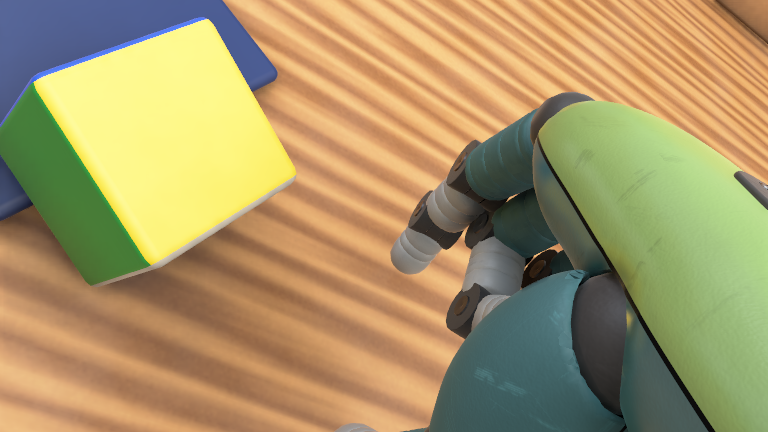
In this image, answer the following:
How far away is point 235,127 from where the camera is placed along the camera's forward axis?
189 mm

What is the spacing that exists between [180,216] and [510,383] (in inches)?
4.29

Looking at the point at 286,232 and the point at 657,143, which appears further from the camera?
the point at 286,232

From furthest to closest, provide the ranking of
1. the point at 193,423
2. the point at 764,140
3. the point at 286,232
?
the point at 764,140 > the point at 286,232 > the point at 193,423

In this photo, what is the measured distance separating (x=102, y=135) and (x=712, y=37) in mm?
556

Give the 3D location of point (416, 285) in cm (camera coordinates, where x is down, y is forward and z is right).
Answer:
(3.1, 28.2, 1.5)

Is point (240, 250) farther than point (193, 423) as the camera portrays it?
Yes

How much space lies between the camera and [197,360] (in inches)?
8.64

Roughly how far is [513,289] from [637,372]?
87 millimetres

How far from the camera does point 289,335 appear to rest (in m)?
0.241

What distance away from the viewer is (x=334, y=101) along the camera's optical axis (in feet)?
0.974

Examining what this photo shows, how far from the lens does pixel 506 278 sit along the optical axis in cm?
17.2

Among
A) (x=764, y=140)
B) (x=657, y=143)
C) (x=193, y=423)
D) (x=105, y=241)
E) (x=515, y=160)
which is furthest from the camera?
(x=764, y=140)

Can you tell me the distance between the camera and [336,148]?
0.287m

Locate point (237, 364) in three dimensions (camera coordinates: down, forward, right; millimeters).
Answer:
(53, 226, -53)

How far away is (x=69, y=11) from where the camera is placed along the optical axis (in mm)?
234

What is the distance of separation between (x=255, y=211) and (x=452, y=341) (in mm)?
104

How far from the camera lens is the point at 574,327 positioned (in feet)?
0.315

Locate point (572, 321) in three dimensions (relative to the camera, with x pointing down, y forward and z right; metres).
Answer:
(0.016, 0.097, 0.029)

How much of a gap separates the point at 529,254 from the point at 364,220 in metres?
0.113

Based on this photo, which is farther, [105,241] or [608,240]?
[105,241]

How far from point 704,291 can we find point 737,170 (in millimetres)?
40

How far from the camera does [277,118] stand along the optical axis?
276 mm
